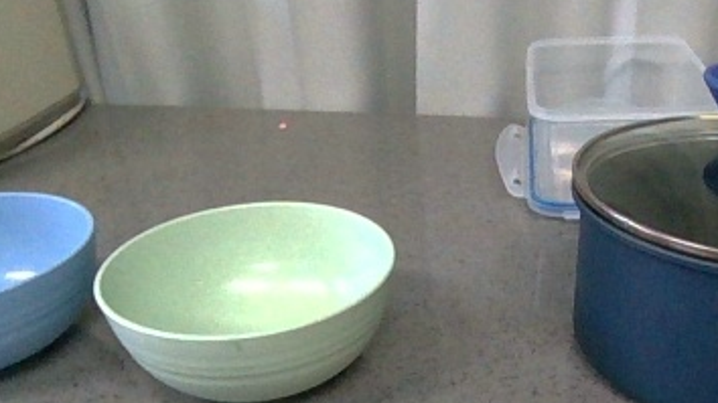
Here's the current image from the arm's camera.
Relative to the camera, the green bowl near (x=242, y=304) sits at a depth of 42.4 cm.
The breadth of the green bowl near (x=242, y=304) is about 12.3 cm.
